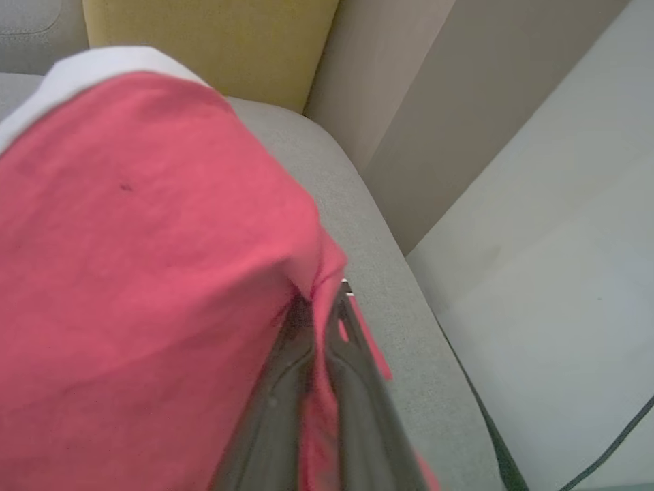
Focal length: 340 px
At what distance from the camera does the spot at pixel [610, 129] appear? No need to be exact. 0.42m
How far is the spot at pixel [397, 209] from where the picture was taken? No need to be exact. 0.56m
Range to the spot at pixel [649, 52]? No need to be exact. 0.39m
Tell me how far into the scene the spot at pixel [628, 367] sits, measured from the camera. No need to be exact. 0.38m
Which one is more in the foreground, the spot at pixel [48, 44] or the spot at pixel [447, 33]? The spot at pixel [447, 33]
How far does the camera sit from the spot at pixel [601, 300]? No need to be exact. 0.41m
Measure the straight-line distance from the spot at pixel [628, 367] to the spot at pixel [397, 209]. No need to be exact. 0.36m
